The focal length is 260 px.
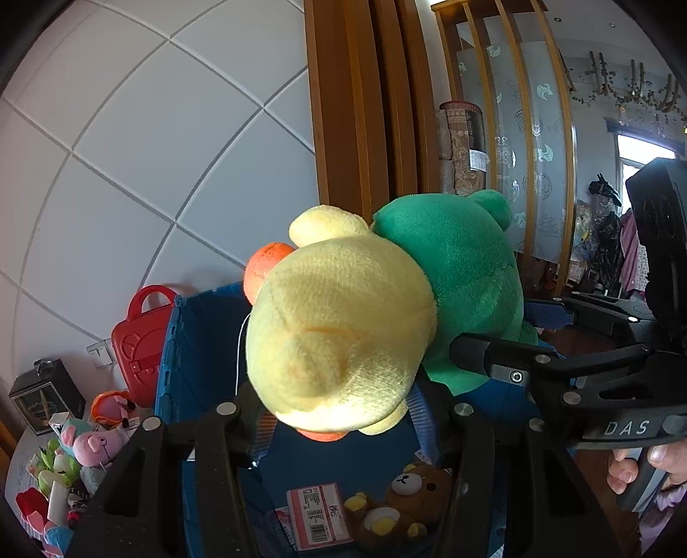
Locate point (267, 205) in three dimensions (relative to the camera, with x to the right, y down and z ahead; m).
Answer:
(-0.218, -0.249, 0.721)

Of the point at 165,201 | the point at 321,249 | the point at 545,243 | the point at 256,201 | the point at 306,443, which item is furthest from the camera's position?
the point at 545,243

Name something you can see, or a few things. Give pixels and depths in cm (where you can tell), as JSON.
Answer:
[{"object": "red toy case", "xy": [138, 344], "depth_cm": 46.7}, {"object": "packet", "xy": [318, 520]}, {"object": "open blue bin", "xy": [185, 344], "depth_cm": 34.3}, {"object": "pink pig plush", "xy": [92, 444]}, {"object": "black box", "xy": [43, 395]}, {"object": "bear", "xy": [408, 494], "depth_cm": 26.8}]

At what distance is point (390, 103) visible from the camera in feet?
2.238

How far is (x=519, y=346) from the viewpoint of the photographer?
0.092 m

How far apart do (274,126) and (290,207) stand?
0.849ft

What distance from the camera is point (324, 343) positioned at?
72mm

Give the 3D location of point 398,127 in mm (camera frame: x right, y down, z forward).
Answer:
(179, -519, 712)

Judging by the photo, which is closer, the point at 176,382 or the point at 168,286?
the point at 176,382

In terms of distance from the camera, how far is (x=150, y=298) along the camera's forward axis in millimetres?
582

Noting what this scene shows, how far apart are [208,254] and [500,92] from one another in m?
1.474

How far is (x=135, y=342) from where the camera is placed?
464 mm

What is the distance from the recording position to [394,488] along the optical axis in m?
0.283

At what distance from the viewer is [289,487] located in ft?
1.200

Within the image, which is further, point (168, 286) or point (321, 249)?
point (168, 286)

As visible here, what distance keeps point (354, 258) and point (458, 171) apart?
1120 millimetres

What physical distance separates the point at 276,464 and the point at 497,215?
515 millimetres

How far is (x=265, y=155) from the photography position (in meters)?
0.665
